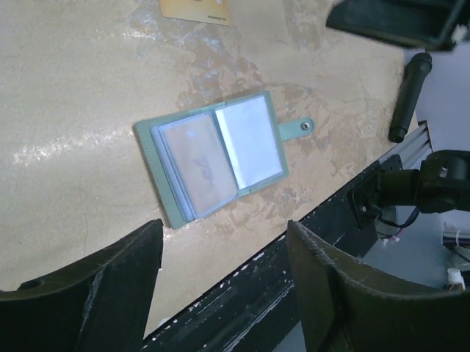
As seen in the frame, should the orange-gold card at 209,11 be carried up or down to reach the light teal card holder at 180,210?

down

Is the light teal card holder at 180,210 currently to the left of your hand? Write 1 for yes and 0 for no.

1

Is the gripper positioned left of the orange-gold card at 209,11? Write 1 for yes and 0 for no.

0

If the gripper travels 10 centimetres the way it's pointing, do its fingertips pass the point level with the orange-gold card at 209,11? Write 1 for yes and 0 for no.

0

